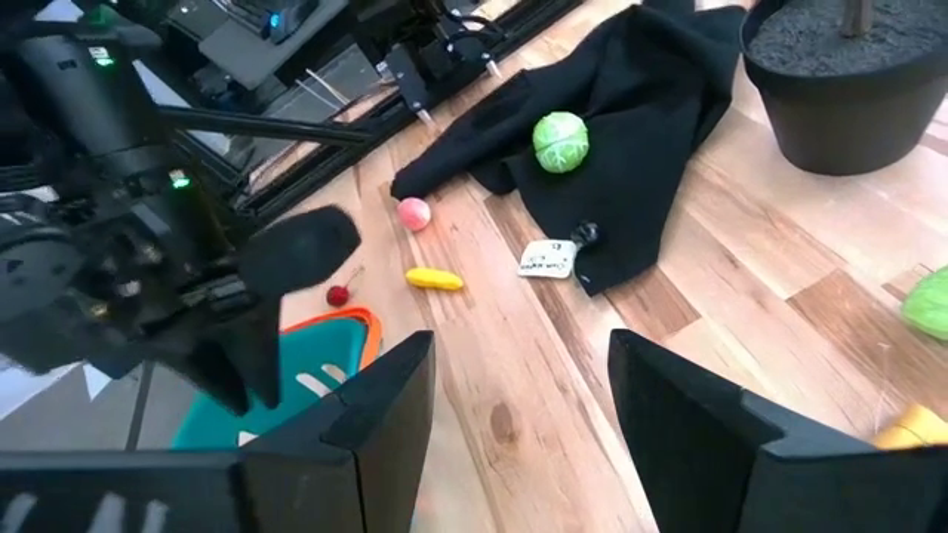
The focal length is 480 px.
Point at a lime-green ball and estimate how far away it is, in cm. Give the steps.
Location: (560, 135)
Edge pixels: (556, 113), (565, 170)
Apparent size = sqrt((565 - 556)^2 + (170 - 113)^2) = 58 px
Real size: about 5.1 cm
Depth = focal length * real size / apparent size = 480 * 5.1 / 58 = 42.2 cm
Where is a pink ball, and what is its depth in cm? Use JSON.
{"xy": [412, 208], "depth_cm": 49.7}
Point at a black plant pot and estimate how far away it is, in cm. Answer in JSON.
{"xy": [850, 119], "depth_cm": 27.4}
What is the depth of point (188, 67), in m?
3.193
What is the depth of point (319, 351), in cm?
36.9
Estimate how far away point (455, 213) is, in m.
0.496
